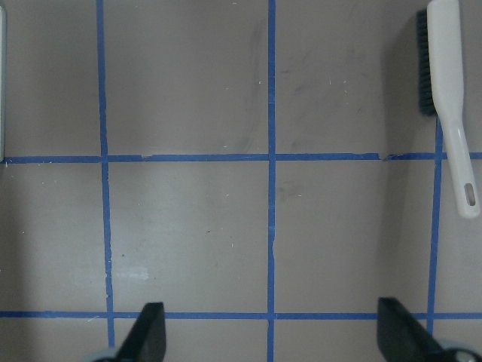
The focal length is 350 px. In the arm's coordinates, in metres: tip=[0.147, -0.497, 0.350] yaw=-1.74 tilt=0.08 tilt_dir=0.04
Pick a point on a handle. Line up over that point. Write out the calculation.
Handle: pixel (454, 135)
Spot straight below the gripper: (257, 215)
Offset right in the picture: about 0.247 m
Offset up in the picture: about 0.103 m
Picture right, in the arm's axes = (cos(yaw), sin(yaw)) = (cos(-1.74), sin(-1.74)) = (-0.168, -0.986)
Picture up, in the arm's axes = (-sin(yaw), cos(yaw)) = (0.986, -0.168)
Move = offset right * picture right + offset up * picture up = 0.247 * (-0.168, -0.986) + 0.103 * (0.986, -0.168) = (0.060, -0.261) m
New position = tip + move = (0.147, -0.497) + (0.060, -0.261) = (0.207, -0.758) m
Length of the move = sqrt(0.060^2 + (-0.261)^2) = 0.268 m
Lined up already (within 0.02 m)? 0.268 >= 0.02, so no
